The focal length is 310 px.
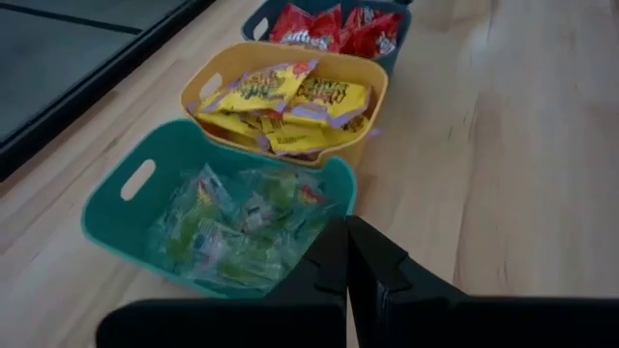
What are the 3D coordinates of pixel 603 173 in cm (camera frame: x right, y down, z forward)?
(23.2, -0.3, 24.6)

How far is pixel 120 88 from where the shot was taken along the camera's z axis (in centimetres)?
35.7

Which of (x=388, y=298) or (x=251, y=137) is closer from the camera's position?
(x=388, y=298)

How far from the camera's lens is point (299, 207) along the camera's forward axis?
0.696ft

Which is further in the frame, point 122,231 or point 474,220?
point 474,220

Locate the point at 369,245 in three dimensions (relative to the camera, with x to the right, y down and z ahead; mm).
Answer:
(15, 18, 81)

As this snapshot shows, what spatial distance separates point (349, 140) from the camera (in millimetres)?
230

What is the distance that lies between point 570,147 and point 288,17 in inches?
11.26

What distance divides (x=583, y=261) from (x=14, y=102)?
2318 mm

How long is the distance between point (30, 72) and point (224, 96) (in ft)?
7.532

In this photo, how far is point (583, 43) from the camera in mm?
351

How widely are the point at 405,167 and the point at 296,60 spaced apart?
13.0 cm

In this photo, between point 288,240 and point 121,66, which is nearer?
point 288,240

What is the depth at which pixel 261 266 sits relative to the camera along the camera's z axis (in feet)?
0.636

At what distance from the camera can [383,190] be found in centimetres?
25.0

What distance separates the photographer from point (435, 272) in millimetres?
209

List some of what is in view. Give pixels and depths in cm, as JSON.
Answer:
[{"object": "yellow tray", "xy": [376, 94], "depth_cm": 25.3}, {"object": "teal tray", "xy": [127, 209], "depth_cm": 21.3}]

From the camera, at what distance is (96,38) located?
2.023 meters
